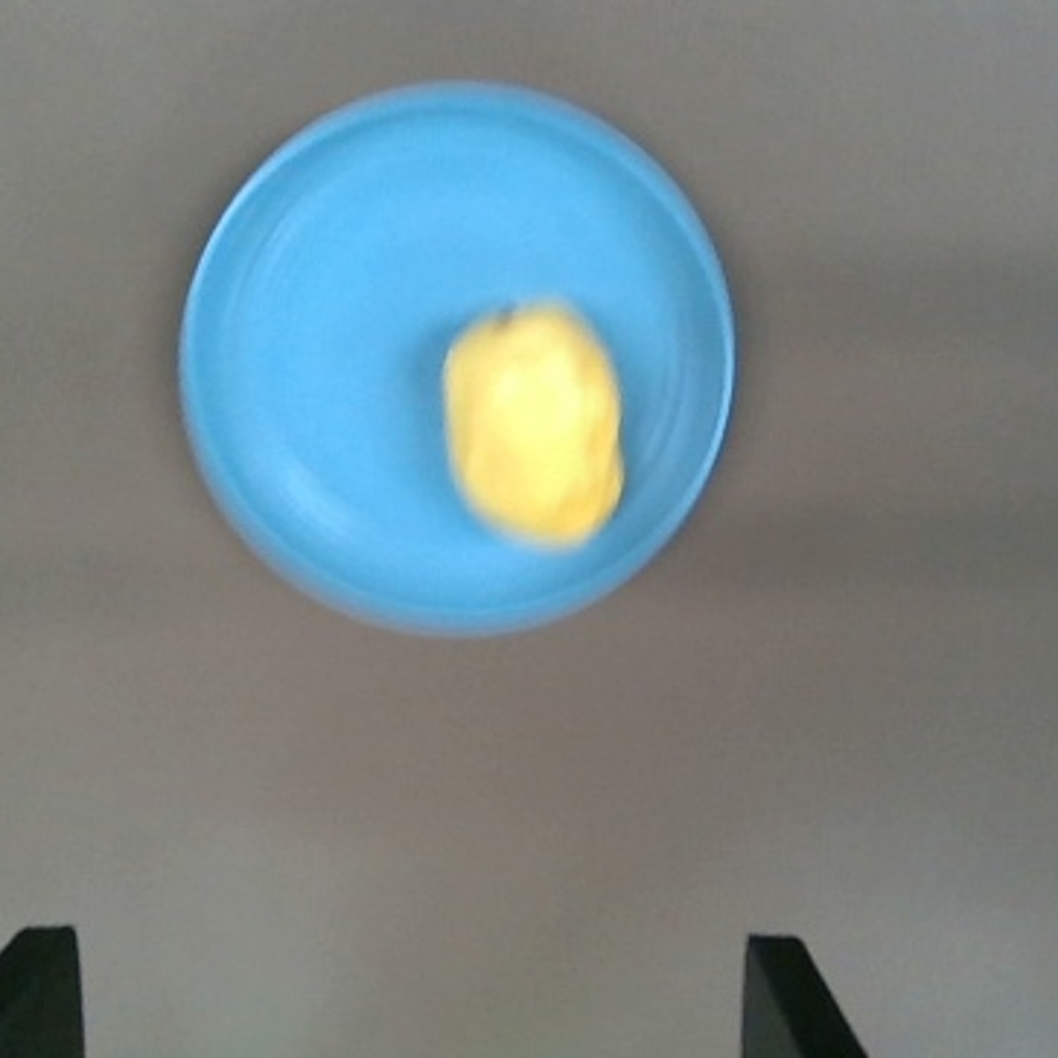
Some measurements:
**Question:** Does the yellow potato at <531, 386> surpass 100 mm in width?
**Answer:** no

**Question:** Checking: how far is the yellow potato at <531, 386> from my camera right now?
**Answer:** Around 38.5 cm.

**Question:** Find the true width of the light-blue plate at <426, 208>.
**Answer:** It measures about 19.8 cm.

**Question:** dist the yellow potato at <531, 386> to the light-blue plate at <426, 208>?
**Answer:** roughly 7.6 cm

